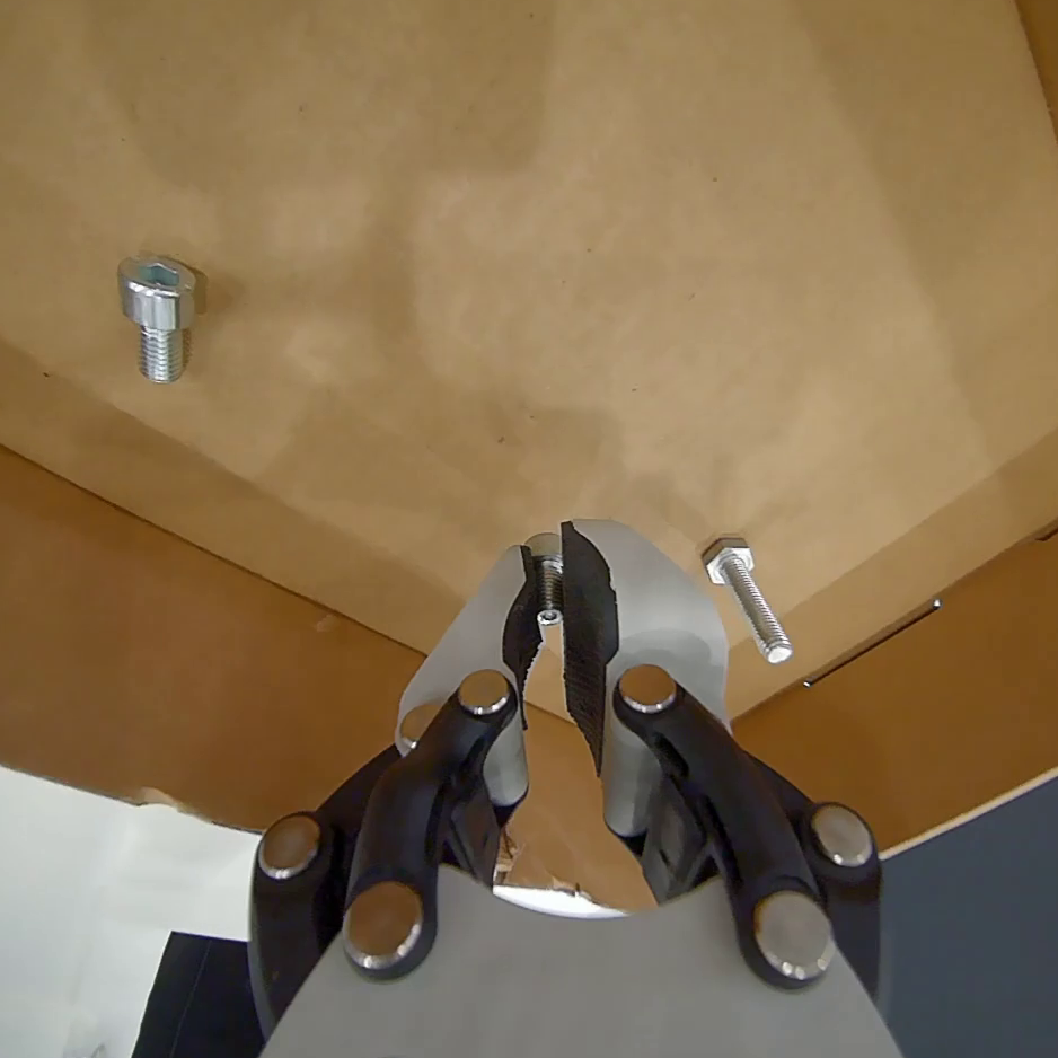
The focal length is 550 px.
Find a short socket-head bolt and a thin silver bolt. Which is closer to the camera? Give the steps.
Short socket-head bolt: at (161, 311), depth ≈ 9.3 cm
Thin silver bolt: at (546, 587), depth ≈ 12.0 cm
Comparison: 9.3 < 12.0
Closer: short socket-head bolt
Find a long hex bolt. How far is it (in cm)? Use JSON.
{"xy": [747, 605], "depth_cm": 14.8}
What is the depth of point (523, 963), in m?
0.055
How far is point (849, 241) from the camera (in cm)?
11.2
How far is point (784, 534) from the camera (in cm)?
16.2
